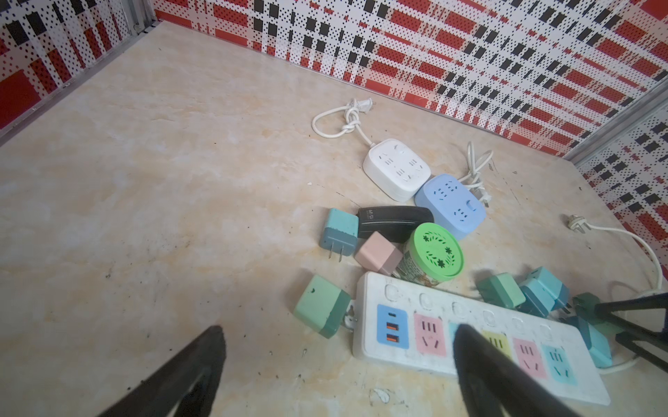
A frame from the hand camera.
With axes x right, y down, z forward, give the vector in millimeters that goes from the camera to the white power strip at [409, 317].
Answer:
(73, 109, 244)
